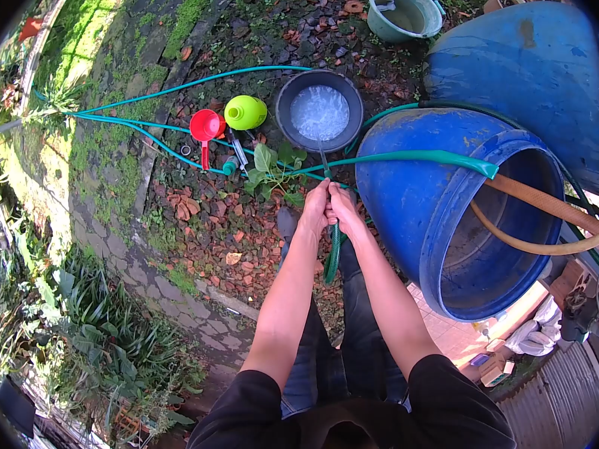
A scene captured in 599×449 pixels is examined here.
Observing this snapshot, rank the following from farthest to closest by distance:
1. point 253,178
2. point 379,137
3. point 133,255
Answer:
point 133,255, point 253,178, point 379,137

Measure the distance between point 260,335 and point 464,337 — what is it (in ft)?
5.911

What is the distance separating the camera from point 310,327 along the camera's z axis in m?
0.580

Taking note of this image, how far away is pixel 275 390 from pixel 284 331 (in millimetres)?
121

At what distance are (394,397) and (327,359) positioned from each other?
192mm

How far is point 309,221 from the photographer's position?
0.476m

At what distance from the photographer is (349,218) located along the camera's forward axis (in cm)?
46.1

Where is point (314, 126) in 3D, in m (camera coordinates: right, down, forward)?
(0.056, -0.384, 0.847)

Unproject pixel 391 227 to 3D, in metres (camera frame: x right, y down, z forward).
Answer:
(0.194, 0.006, 0.462)

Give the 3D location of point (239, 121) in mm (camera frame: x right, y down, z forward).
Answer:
(-215, -371, 755)

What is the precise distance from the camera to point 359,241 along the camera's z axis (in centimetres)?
44.6

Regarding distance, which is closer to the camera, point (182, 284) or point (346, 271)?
point (346, 271)

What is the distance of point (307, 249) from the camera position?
1.491 feet

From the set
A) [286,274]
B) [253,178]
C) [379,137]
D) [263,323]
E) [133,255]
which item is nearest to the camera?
[263,323]

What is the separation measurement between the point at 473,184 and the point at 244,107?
0.727 metres

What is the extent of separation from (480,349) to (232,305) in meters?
2.196

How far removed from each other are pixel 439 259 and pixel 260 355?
12.62 inches

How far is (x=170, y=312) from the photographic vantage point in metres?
1.568

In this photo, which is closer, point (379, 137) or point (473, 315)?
point (473, 315)

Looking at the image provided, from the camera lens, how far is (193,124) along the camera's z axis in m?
0.845

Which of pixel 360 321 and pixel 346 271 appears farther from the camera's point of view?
pixel 346 271

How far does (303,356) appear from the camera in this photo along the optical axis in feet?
1.663

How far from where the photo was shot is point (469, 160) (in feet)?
0.921
